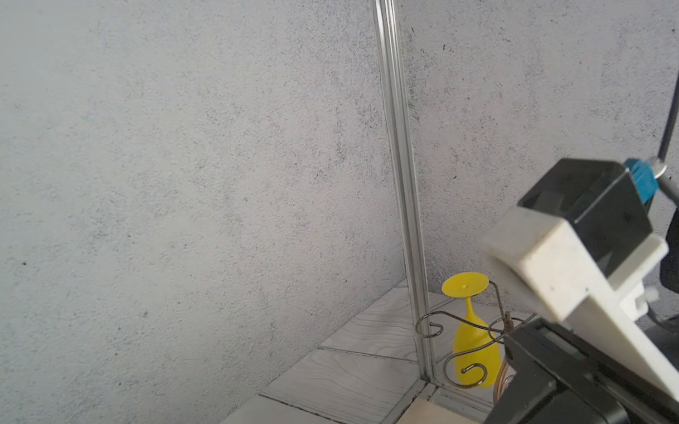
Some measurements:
- more distant: pixel (251, 240) or pixel (10, 244): Pixel (251, 240).
- distance between pixel (294, 58) and pixel (251, 240): 25.0 cm.
- pixel (23, 62) depth from viewpoint: 39.0 cm.
